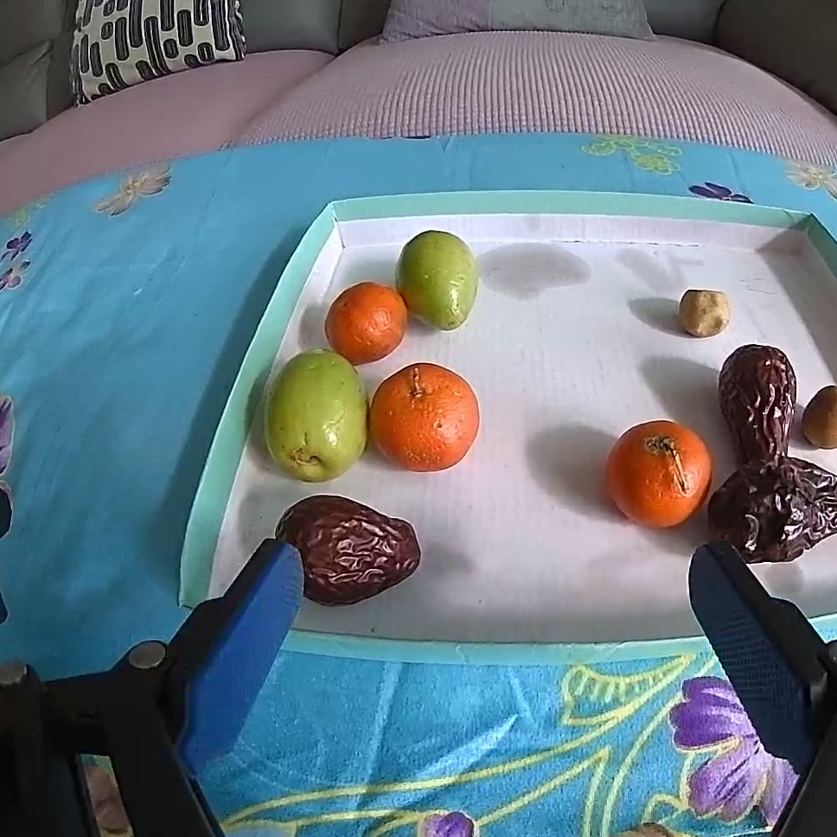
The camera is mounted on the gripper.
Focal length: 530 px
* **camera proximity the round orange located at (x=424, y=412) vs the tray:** The round orange
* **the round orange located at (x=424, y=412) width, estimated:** 3.8 centimetres
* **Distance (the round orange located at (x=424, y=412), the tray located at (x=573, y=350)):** 8.6 centimetres
